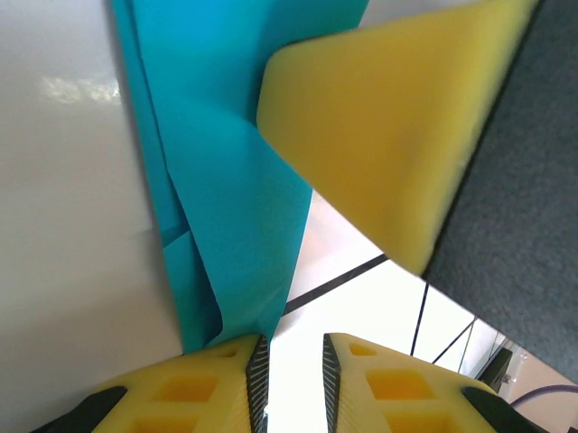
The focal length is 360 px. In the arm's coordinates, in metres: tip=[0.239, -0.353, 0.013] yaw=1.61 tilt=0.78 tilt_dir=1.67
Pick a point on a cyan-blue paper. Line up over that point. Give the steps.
Cyan-blue paper: at (231, 205)
Going straight down, the gripper lands at: (275, 335)
Offset right in the image ≈ -0.012 m
Offset up in the image ≈ 0.043 m
Image right, in the arm's axes = (cos(yaw), sin(yaw)) = (cos(1.61), sin(1.61)) = (-0.039, 0.999)
Image up, in the arm's axes = (-sin(yaw), cos(yaw)) = (-0.999, -0.039)
Move = offset right × image right + offset up × image up = -0.012 × (-0.039, 0.999) + 0.043 × (-0.999, -0.039) = (-0.042, -0.014) m
Goal = tip + move = (0.239, -0.353) + (-0.042, -0.014) = (0.197, -0.367) m
Length of the move = √((-0.042)² + (-0.014)²) = 0.044 m
Already lined up (within 0.02 m)? 0.044 ≥ 0.02, so no
